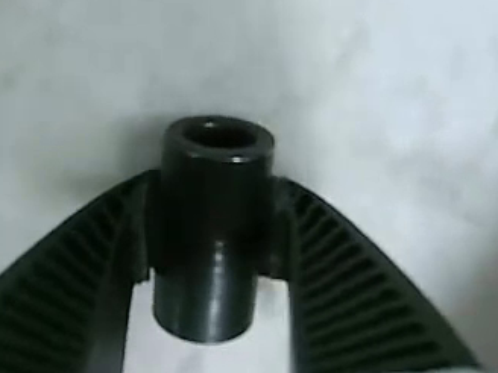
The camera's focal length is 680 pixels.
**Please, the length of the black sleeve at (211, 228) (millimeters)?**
42

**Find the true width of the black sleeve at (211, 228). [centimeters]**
2.1

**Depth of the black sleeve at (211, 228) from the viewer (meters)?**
0.118

